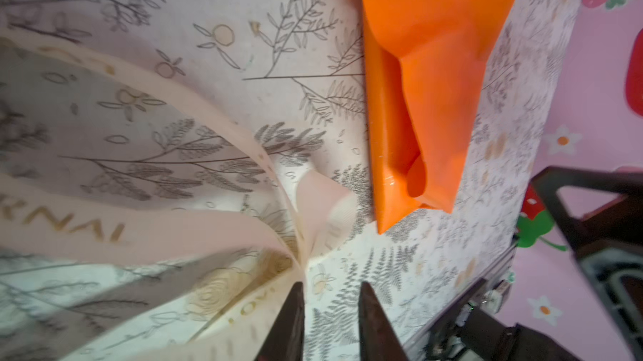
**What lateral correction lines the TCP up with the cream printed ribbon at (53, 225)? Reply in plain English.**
About 9.8 cm left.

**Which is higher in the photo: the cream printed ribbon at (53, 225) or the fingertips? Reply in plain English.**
In the photo, the cream printed ribbon at (53, 225) appears higher than the fingertips.

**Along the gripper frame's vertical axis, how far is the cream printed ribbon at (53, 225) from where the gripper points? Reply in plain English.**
Move 3.0 cm up.

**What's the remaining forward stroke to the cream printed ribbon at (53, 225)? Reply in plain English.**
0.6 cm from the fingertips.

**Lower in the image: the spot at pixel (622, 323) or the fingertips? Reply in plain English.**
In the image, the spot at pixel (622, 323) appears lower than the fingertips.

